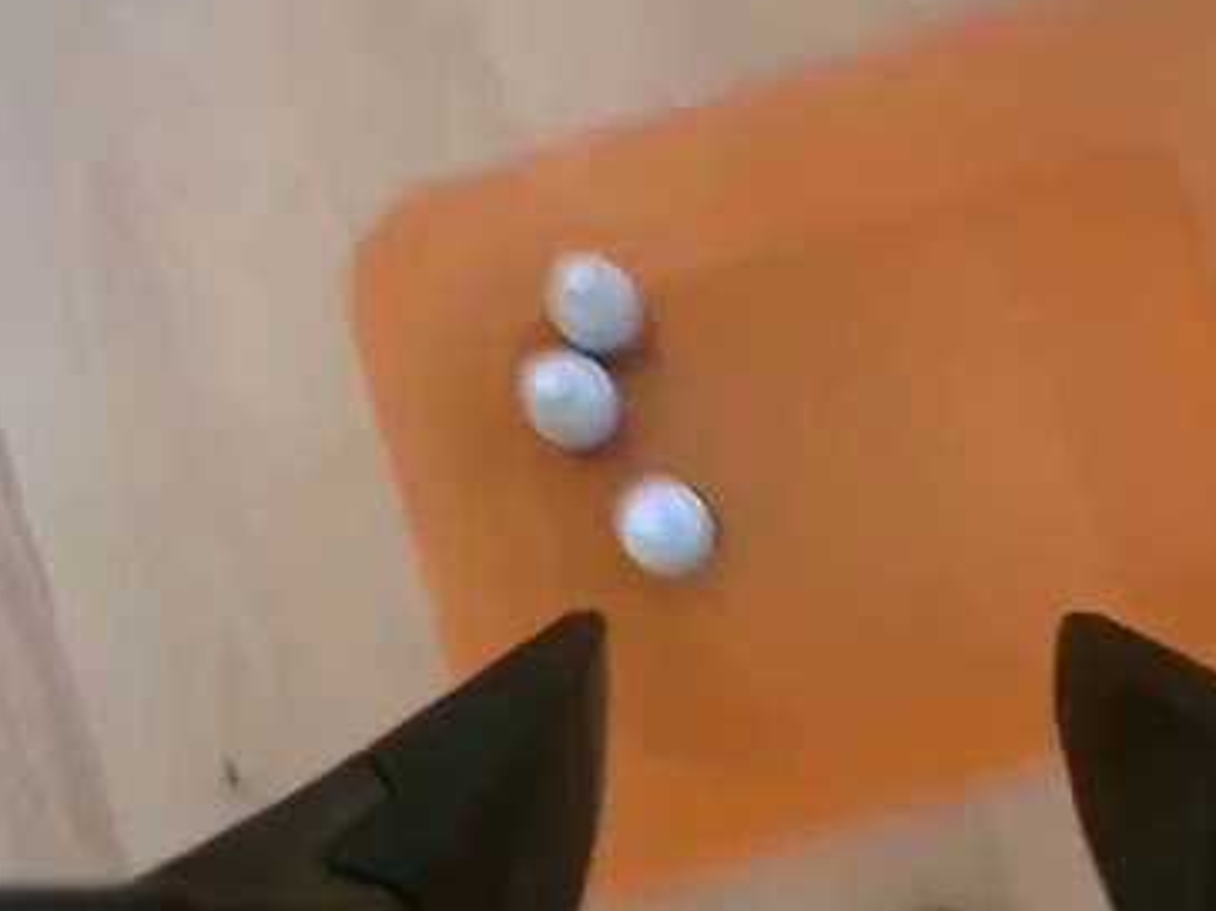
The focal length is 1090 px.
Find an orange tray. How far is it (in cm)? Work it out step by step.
Position in the image: (1066, 363)
Edge pixels: (840, 66), (1048, 710)
Apparent span = √((1048 - 840)² + (710 - 66)²) = 677 px
True span ≈ 15.6 cm
Distance = focal length · true span / apparent span = 1090 · 15.6 / 677 = 25.1 cm
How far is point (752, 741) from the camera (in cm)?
24.4
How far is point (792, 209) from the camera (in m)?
0.252
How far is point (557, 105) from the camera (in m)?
0.256
